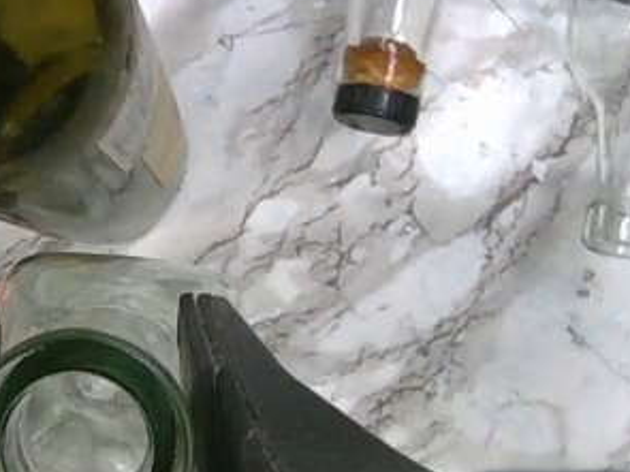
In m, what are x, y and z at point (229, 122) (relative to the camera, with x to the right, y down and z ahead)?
(-0.036, -0.046, 0.376)

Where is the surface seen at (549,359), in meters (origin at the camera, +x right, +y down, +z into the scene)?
(0.087, 0.047, 0.380)

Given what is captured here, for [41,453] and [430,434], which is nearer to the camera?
[41,453]

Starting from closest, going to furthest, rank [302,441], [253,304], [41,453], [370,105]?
[302,441]
[41,453]
[370,105]
[253,304]

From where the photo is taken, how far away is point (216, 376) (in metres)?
0.107

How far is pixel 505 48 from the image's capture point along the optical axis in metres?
0.386

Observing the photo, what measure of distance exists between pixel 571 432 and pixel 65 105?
26.3 centimetres

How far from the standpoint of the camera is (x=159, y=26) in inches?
14.83

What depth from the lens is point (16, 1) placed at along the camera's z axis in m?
0.163

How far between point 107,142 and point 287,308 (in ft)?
0.585

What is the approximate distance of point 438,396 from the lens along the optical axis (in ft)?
1.233

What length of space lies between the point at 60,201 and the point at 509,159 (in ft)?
0.702

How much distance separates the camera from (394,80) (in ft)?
1.029

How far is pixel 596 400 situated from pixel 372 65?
161mm

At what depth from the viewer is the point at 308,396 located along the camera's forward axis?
0.336 ft

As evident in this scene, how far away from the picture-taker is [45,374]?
111 mm

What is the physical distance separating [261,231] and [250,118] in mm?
46

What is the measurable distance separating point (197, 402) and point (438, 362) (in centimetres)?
26.6

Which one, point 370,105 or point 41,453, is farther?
point 370,105

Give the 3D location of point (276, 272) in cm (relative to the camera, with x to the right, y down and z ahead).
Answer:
(-1.7, 1.4, 37.4)

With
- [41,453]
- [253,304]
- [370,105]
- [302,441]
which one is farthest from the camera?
[253,304]

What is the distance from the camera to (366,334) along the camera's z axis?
14.78 inches
